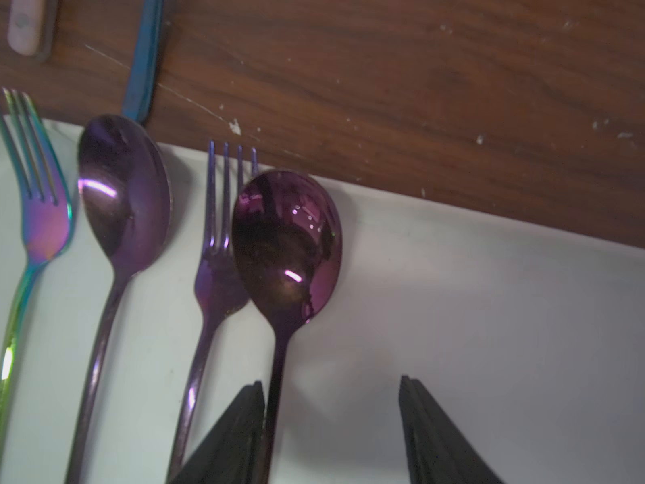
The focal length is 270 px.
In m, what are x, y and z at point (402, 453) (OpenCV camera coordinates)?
(0.030, 0.074, 0.102)

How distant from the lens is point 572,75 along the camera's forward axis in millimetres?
102

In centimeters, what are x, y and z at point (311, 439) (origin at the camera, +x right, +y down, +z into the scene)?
(-0.5, 7.1, 10.5)

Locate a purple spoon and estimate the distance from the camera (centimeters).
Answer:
(122, 197), 10.0 centimeters

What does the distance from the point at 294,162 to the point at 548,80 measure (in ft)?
0.33

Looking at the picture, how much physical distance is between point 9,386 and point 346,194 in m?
0.16

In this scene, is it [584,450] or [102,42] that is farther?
[102,42]

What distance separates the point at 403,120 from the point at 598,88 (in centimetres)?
7.0

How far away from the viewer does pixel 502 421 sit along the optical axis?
9.9cm

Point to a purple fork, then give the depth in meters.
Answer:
[217,268], 0.105 meters

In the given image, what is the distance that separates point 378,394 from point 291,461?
0.04m

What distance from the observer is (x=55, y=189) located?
0.11 metres

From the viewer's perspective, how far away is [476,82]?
10.5cm

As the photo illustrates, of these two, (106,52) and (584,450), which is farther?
(106,52)

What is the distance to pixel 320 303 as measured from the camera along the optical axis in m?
0.10

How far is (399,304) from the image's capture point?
10.4cm

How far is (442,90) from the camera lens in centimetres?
10.6

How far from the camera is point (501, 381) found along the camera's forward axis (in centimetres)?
10.0

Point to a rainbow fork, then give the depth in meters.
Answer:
(43, 218), 0.114 meters
